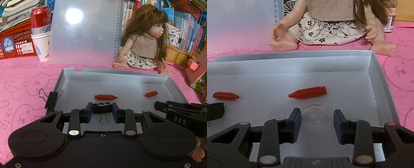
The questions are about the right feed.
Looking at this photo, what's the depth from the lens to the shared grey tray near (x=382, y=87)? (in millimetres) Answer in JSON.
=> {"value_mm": 168}
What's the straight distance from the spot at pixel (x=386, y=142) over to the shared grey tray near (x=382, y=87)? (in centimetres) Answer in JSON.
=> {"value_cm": 10.2}
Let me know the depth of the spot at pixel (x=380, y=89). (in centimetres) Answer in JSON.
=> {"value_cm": 17.2}
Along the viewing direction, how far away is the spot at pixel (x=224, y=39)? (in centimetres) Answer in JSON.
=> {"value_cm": 31.3}
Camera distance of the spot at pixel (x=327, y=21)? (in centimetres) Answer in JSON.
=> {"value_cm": 28.6}
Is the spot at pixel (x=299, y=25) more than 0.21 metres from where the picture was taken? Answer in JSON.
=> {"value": true}
